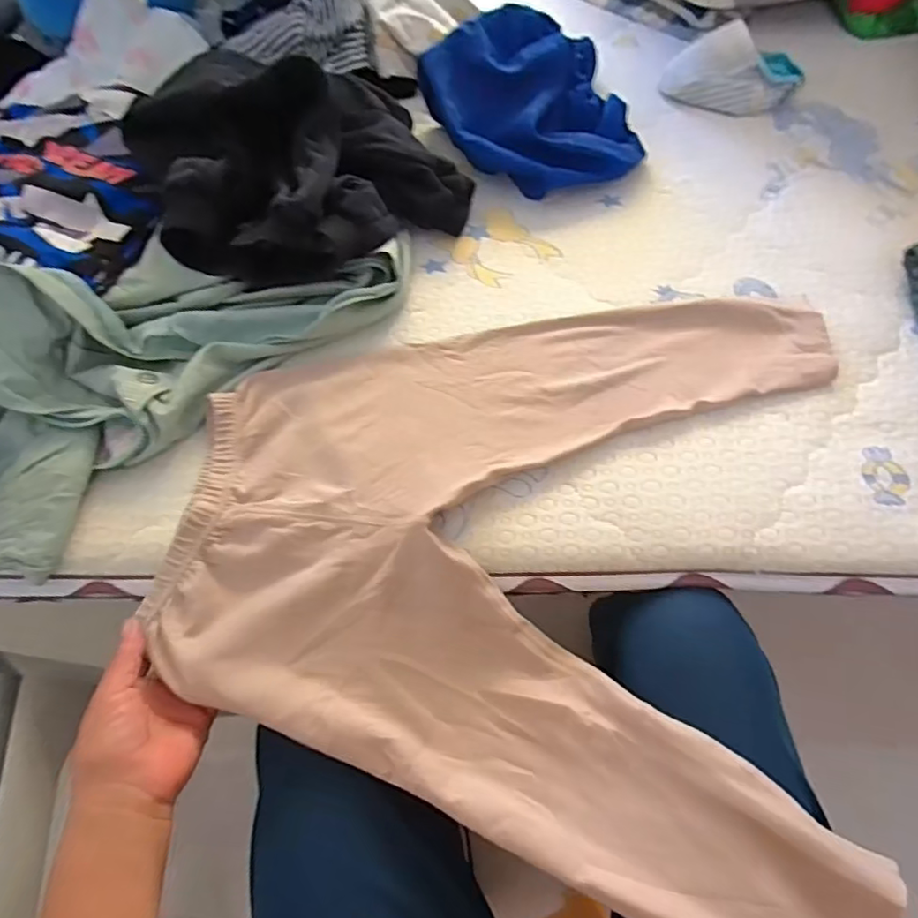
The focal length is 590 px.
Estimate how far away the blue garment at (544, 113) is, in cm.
65.4
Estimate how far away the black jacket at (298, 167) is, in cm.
59.4
